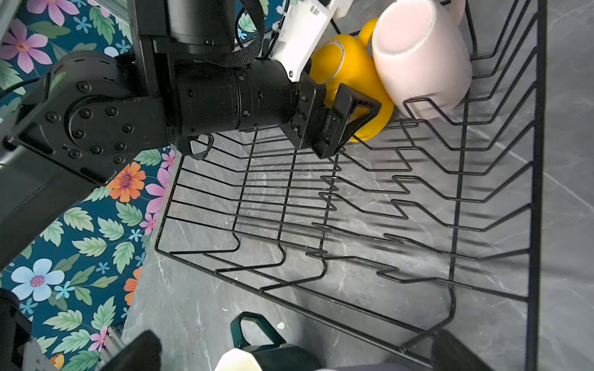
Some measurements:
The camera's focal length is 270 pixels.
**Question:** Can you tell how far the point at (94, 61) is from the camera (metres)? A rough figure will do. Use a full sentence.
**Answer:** From the viewpoint of this photo, the point at (94, 61) is 0.19 m away.

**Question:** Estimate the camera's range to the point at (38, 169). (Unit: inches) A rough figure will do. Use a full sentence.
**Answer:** The estimated depth of the point at (38, 169) from the camera is 7 in.

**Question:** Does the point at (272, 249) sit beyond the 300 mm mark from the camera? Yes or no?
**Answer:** yes

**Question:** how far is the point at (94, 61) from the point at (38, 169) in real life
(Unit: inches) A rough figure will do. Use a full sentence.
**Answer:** Taking depth into account, the point at (38, 169) and the point at (94, 61) are 3 in apart.

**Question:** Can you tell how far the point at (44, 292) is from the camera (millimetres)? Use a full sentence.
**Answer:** Relative to the camera, the point at (44, 292) sits at a depth of 606 mm.

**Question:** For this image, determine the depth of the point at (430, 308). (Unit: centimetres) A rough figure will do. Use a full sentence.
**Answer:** The range from the camera to the point at (430, 308) is 28 cm.

